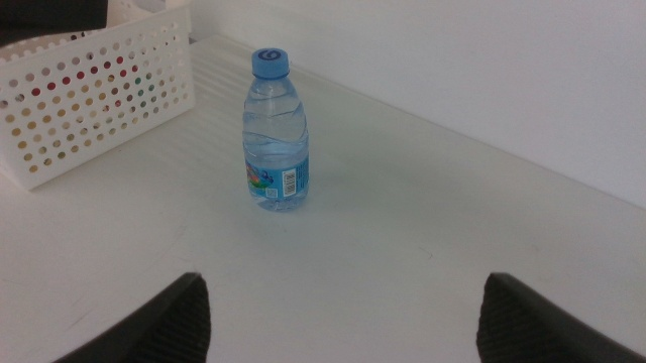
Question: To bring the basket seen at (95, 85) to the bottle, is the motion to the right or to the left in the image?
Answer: right

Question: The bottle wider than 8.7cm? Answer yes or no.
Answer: no

